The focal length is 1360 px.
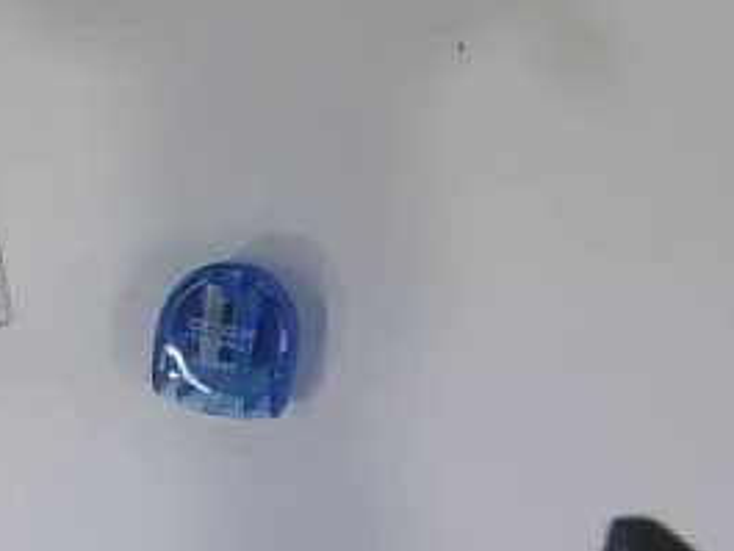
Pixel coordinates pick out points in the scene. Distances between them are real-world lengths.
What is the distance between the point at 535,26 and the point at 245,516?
0.151 meters

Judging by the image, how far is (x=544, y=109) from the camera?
0.357 m

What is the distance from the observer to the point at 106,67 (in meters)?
0.370

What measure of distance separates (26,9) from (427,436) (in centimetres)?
16.1

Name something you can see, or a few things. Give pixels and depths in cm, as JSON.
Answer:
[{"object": "blue round pencil sharpener", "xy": [228, 339], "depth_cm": 34.8}]

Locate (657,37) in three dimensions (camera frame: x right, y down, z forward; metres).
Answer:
(0.074, -0.061, 0.354)

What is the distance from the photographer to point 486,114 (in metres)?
0.359

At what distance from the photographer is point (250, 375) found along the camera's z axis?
1.149 ft

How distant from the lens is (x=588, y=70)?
0.356 metres

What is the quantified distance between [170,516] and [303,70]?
127 millimetres

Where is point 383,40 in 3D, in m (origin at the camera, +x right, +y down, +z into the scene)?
(0.004, -0.062, 0.362)

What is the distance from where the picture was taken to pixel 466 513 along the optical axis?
0.360 meters

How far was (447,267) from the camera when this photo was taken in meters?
0.360

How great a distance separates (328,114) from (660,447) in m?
0.122

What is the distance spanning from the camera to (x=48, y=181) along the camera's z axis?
372mm
